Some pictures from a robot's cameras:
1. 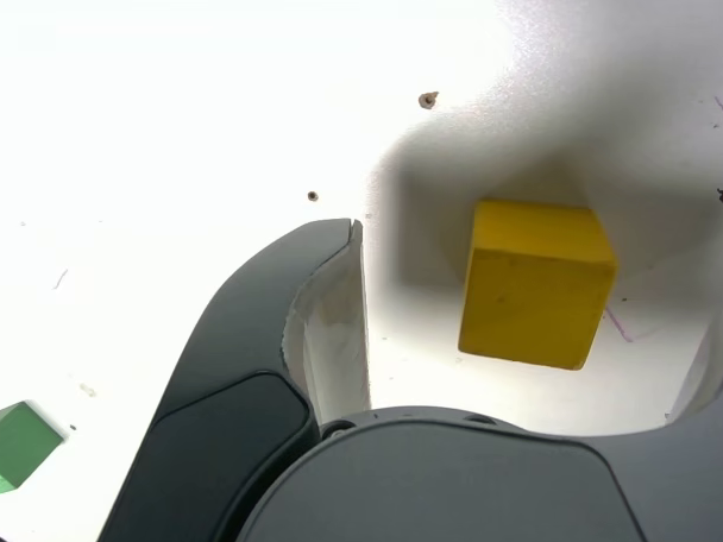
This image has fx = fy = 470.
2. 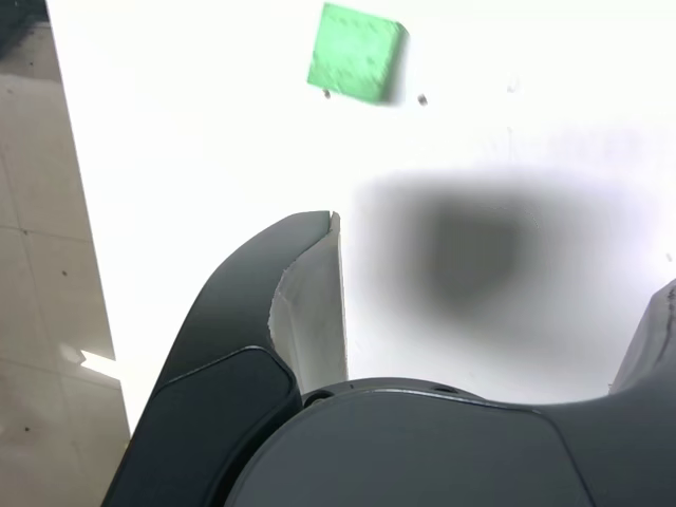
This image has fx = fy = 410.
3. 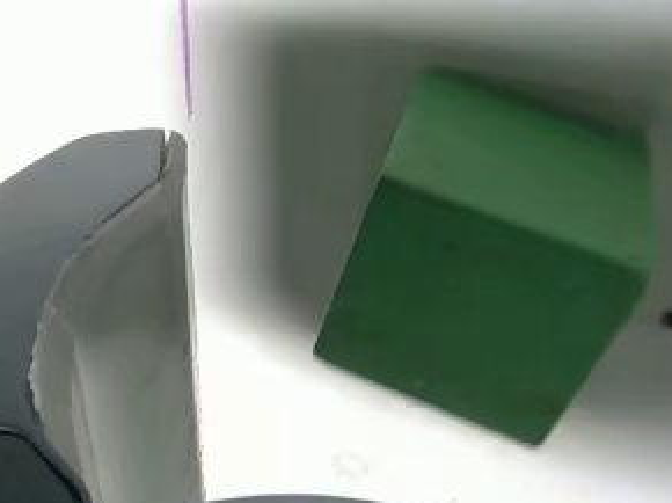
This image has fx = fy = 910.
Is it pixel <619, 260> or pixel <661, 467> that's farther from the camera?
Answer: pixel <661, 467>
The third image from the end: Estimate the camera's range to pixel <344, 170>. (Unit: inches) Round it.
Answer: 7 in
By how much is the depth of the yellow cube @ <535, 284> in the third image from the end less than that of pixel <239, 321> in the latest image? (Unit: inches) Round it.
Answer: 3 in
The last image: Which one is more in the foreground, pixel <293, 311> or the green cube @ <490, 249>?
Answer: the green cube @ <490, 249>
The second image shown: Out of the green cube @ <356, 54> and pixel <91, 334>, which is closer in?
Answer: the green cube @ <356, 54>
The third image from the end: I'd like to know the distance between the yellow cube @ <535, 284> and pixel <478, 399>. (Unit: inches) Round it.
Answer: 4 in
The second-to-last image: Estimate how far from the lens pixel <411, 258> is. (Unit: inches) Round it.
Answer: 11 in
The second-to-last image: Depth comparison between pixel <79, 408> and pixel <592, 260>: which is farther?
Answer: pixel <79, 408>
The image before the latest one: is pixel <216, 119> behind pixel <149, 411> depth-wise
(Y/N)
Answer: Y
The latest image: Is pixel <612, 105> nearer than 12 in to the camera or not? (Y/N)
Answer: Y
